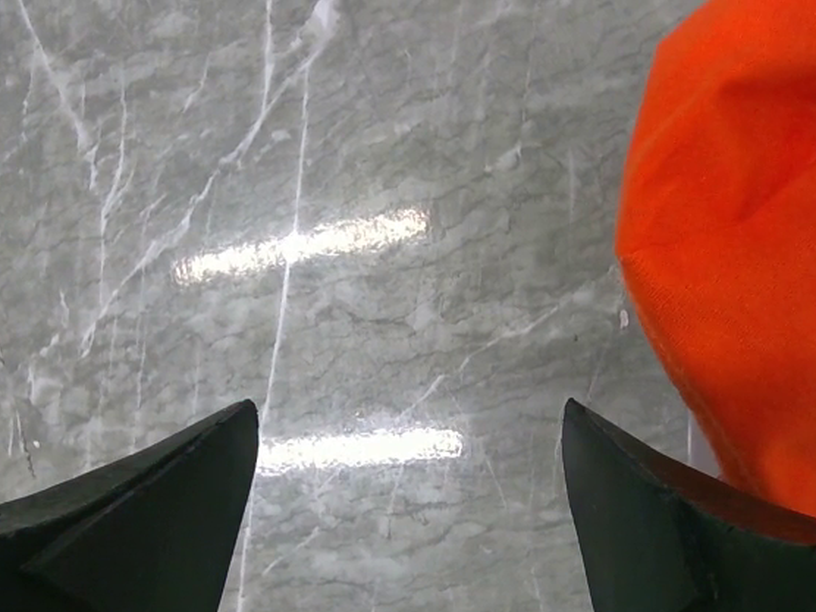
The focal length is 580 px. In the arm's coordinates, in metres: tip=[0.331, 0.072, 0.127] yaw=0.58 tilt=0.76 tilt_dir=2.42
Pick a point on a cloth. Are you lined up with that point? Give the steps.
Cloth: at (753, 216)
Where the gripper would land if lowered straight down: (482, 349)
Error right in the image ~ 0.078 m
Error up in the image ~ 0.049 m
Image right, in the arm's axes = (cos(yaw), sin(yaw)) = (cos(0.58), sin(0.58)) = (0.836, 0.548)
Image up, in the arm's axes = (-sin(yaw), cos(yaw)) = (-0.548, 0.836)
Move = error right * image right + error up * image up = 0.078 * (0.836, 0.548) + 0.049 * (-0.548, 0.836) = (0.038, 0.084) m
Goal = tip + move = (0.331, 0.072) + (0.038, 0.084) = (0.369, 0.156) m
Distance to move = sqrt(0.038**2 + 0.084**2) = 0.092 m
Lined up (within 0.02 m)? 0.092 >= 0.02, so no
